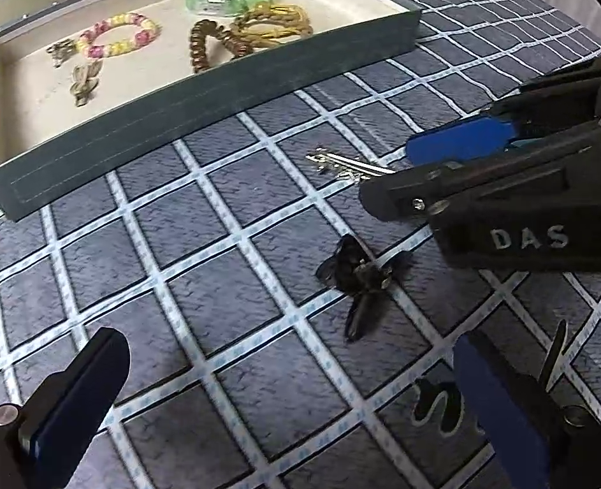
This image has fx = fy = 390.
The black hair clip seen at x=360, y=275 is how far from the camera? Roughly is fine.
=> 136 mm
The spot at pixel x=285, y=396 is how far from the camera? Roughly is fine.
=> 129 mm
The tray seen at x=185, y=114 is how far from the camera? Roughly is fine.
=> 185 mm
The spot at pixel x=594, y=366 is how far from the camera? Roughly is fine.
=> 132 mm
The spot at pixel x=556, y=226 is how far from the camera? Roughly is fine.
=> 72 mm
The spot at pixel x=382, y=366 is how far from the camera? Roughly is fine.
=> 136 mm
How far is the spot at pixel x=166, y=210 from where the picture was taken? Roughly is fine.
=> 170 mm
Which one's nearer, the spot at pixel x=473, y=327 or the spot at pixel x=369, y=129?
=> The spot at pixel x=473, y=327
